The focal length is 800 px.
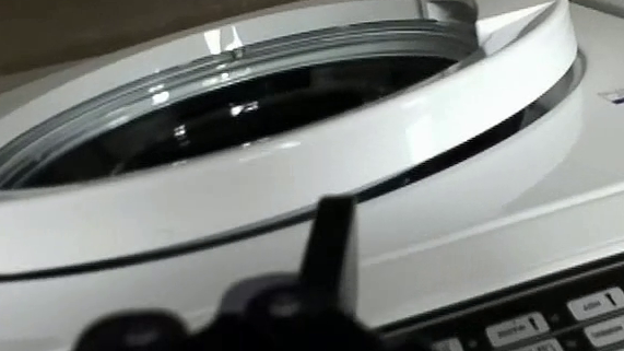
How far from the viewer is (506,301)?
313 millimetres

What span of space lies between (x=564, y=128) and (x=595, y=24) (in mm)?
233

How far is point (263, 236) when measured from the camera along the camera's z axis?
1.387ft

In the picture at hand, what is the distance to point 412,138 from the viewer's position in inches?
17.75

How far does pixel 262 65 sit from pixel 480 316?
0.482 meters

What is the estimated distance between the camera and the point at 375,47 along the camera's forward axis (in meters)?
0.735

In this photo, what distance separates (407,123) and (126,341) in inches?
13.89

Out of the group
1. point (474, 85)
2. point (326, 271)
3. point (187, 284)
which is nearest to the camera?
point (326, 271)

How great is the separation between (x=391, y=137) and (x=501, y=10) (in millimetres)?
189

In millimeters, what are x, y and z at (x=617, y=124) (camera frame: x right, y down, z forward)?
(178, -30, 448)

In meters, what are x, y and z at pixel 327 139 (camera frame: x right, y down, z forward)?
(0.009, -0.020, 0.432)

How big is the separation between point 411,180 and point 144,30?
71.8cm

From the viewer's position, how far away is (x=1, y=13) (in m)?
1.061

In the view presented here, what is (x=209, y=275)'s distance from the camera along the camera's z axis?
15.85 inches

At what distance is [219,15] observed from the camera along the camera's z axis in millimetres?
1090

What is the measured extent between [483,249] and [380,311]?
0.189 ft

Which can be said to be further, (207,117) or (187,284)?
(207,117)

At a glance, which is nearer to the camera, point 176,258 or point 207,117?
point 176,258

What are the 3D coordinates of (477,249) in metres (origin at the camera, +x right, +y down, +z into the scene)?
(0.074, 0.033, 0.353)

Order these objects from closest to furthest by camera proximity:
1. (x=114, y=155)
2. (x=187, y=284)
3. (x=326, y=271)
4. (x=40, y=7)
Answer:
(x=326, y=271) < (x=187, y=284) < (x=114, y=155) < (x=40, y=7)

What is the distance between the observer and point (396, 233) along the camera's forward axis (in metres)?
0.390

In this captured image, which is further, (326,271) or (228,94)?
(228,94)

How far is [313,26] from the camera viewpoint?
75.4 cm
